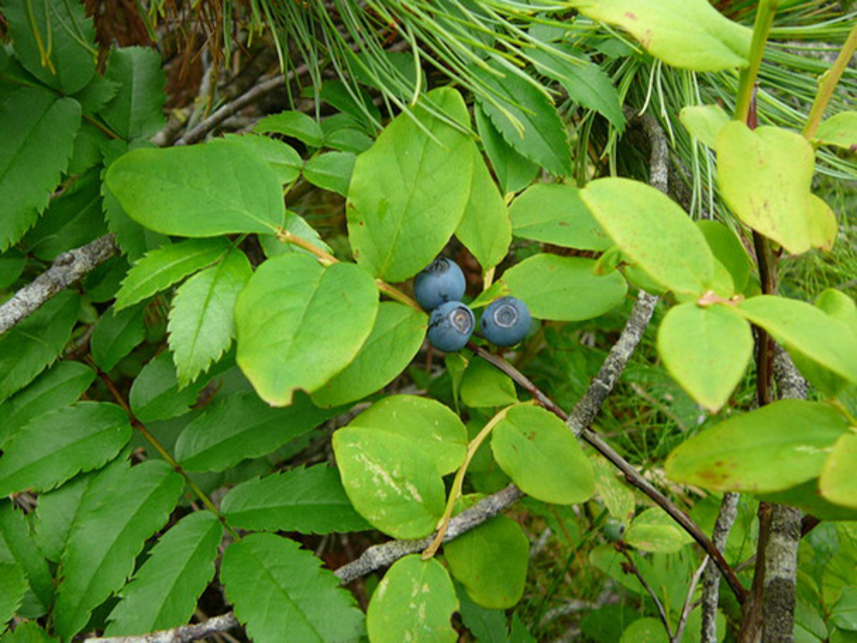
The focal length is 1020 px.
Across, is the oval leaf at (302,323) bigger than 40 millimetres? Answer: no
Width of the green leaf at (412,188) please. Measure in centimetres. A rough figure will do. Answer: roughly 2 centimetres
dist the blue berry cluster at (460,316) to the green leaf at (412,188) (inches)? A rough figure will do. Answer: roughly 1 inch
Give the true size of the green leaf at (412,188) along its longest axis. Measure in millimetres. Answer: roughly 36 millimetres
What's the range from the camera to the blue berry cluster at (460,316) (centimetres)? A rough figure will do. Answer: roughly 18 centimetres
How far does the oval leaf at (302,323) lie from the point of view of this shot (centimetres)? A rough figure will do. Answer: roughly 16 centimetres
